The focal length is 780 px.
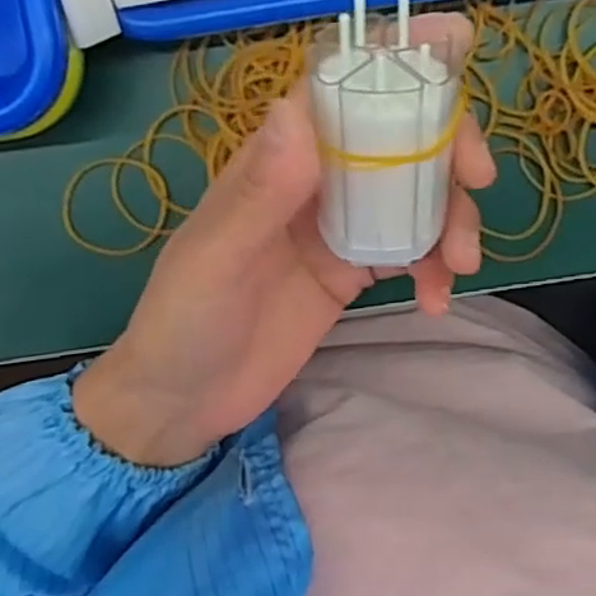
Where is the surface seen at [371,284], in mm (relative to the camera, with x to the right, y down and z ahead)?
(26, -5, 278)

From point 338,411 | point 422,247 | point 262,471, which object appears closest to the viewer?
point 422,247

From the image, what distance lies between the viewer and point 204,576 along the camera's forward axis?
9.30 inches

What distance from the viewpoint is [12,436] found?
0.918 feet

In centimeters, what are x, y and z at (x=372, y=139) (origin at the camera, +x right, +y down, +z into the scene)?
(1.9, -4.1, 20.0)

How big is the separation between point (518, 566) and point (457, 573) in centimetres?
2.0

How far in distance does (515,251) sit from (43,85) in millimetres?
200

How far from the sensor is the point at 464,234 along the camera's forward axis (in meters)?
0.232

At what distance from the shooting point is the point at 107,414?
263 millimetres

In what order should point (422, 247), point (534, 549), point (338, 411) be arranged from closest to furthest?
point (422, 247)
point (534, 549)
point (338, 411)

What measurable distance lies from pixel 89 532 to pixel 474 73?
9.09 inches

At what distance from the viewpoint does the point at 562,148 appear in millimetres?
321

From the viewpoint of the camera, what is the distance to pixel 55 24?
27.5 centimetres

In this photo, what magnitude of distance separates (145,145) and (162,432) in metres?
0.127

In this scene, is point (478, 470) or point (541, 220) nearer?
point (478, 470)

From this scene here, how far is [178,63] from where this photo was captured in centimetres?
32.1

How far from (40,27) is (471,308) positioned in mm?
274

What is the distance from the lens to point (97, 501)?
0.280 meters

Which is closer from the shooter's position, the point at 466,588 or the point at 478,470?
the point at 466,588

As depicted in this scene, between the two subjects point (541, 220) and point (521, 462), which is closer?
point (521, 462)

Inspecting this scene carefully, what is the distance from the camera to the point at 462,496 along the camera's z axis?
0.267m

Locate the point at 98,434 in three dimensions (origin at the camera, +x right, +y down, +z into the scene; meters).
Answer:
(-0.067, 0.046, 0.269)

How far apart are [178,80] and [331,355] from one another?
148 millimetres
